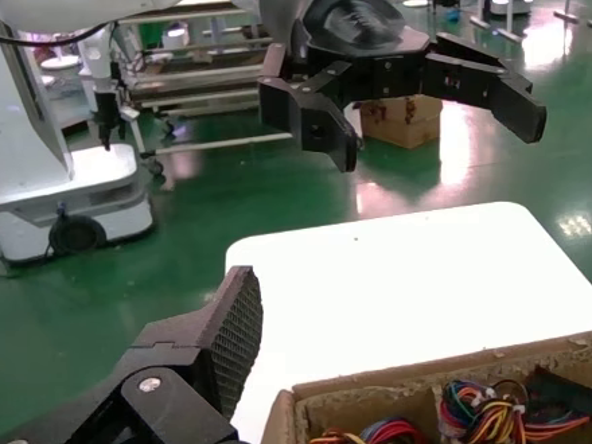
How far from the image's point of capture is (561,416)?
1.194ft

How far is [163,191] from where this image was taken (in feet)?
8.595

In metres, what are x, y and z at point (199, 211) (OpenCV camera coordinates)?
(-0.366, -0.037, 2.447)

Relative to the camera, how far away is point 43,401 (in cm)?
163.7

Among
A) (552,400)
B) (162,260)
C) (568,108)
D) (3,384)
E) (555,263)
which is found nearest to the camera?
(552,400)

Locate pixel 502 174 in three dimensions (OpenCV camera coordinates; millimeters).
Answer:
(914, -215, 2501)

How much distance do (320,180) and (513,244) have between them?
1713mm

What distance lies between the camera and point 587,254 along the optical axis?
1912 millimetres

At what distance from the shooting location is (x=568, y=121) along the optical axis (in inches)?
112.57

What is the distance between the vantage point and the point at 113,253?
222.6 cm

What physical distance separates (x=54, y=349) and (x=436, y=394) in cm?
165.2

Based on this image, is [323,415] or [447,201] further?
[447,201]

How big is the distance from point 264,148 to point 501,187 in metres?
1.171

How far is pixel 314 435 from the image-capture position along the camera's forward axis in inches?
15.93

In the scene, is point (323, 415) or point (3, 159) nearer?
point (323, 415)

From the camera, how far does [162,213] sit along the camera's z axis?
8.078 feet

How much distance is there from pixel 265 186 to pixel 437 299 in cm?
180.0

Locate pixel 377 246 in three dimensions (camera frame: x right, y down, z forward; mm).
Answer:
(143, 43, 1011)

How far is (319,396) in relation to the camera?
0.400m

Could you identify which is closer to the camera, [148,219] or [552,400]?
[552,400]

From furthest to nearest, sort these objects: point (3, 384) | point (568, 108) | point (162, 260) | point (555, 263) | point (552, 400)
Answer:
1. point (568, 108)
2. point (162, 260)
3. point (3, 384)
4. point (555, 263)
5. point (552, 400)

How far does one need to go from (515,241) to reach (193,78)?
196.4cm

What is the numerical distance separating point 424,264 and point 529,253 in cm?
17.8
